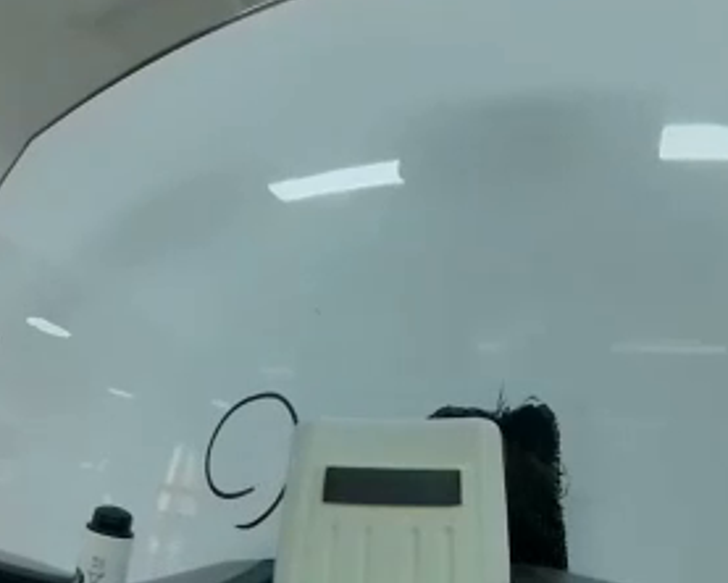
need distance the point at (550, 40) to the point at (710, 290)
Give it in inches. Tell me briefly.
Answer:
That's roughly 8.5 inches.
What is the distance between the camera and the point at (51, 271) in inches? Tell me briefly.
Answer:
It's 13.3 inches away.
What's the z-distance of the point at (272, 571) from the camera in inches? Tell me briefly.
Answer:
Looks like 2.9 inches.
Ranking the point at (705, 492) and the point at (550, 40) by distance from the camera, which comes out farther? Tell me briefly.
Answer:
The point at (550, 40) is further away.
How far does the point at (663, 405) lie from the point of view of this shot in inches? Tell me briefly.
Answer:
I'd estimate 4.6 inches.
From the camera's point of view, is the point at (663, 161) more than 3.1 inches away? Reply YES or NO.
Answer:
YES
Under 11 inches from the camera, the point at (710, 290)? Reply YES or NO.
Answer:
YES
